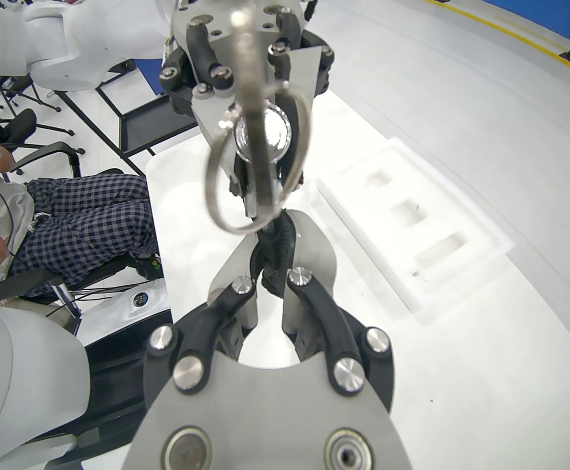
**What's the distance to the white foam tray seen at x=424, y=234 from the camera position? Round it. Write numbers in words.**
thirty-seven centimetres

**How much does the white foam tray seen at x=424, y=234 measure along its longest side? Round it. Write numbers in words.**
thirty centimetres

